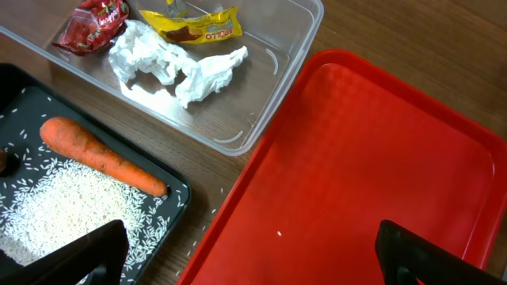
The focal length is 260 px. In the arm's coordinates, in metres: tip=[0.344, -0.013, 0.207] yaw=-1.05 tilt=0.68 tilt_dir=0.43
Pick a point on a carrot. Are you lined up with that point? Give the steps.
Carrot: pixel (66, 137)
Spot straight below the gripper: (239, 211)
Gap right in the image ≈ -0.191 m
Gap up in the image ≈ 0.076 m
Image right, in the arm's axes = (cos(yaw), sin(yaw)) = (cos(-1.05), sin(-1.05)) = (0.498, -0.867)
Image up, in the arm's axes = (-sin(yaw), cos(yaw)) = (0.867, 0.498)
Move = gap right × image right + gap up × image up = -0.191 × (0.498, -0.867) + 0.076 × (0.867, 0.498) = (-0.029, 0.203) m
New position = tip + move = (0.344, -0.013) + (-0.029, 0.203) = (0.315, 0.190) m
Length of the move = √((-0.029)² + 0.203²) = 0.205 m
Lined up (within 0.02 m)? 0.205 ≥ 0.02, so no
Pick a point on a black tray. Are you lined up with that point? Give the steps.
Black tray: pixel (27, 96)
Spot straight below the gripper: (239, 211)
Gap right in the image ≈ -0.266 m
Gap up in the image ≈ 0.134 m
Image right, in the arm's axes = (cos(yaw), sin(yaw)) = (cos(-1.05), sin(-1.05)) = (0.498, -0.867)
Image up, in the arm's axes = (-sin(yaw), cos(yaw)) = (0.867, 0.498)
Move = gap right × image right + gap up × image up = -0.266 × (0.498, -0.867) + 0.134 × (0.867, 0.498) = (-0.016, 0.297) m
New position = tip + move = (0.344, -0.013) + (-0.016, 0.297) = (0.328, 0.284) m
Length of the move = √((-0.016)² + 0.297²) = 0.297 m
Lined up (within 0.02 m)? 0.297 ≥ 0.02, so no
